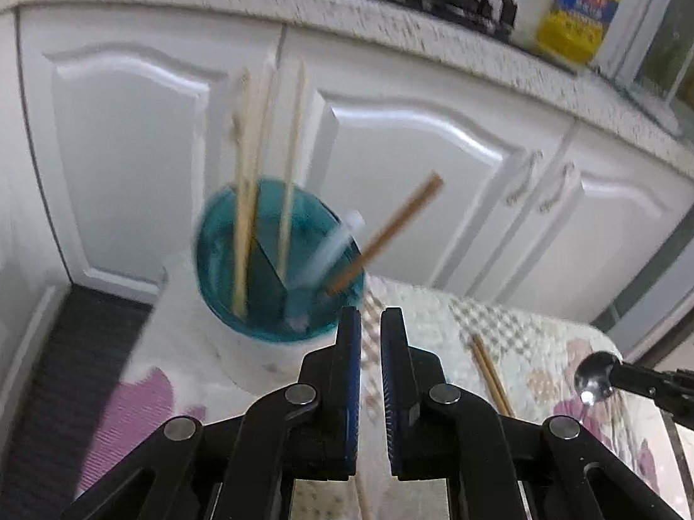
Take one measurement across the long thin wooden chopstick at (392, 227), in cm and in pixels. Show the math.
Real size ≈ 11.4 cm
Edge pixels: (330, 295), (440, 177)
Size in the image = √((440 − 330)² + (295 − 177)²) = 161 px
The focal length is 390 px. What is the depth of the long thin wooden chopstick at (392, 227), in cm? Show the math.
Distance from the camera = focal length × real size ÷ size in the image = 390 × 11.4 ÷ 161 = 27.6 cm
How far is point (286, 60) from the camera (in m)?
0.46
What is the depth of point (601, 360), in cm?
24.3
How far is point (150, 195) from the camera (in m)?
0.59
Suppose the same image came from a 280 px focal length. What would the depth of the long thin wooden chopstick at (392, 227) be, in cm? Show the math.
Distance from the camera = focal length × real size ÷ size in the image = 280 × 11.4 ÷ 161 = 19.8 cm
